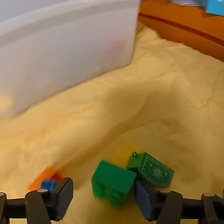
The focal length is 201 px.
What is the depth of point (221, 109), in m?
0.224
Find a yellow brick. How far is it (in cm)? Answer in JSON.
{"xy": [124, 151], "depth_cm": 18.3}
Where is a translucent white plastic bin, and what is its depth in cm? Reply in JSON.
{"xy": [54, 40], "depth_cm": 21.5}
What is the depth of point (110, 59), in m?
0.294
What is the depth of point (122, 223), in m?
0.154
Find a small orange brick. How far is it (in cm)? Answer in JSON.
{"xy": [47, 174], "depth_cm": 18.7}
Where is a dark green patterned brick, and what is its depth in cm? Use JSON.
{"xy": [152, 170], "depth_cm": 15.5}
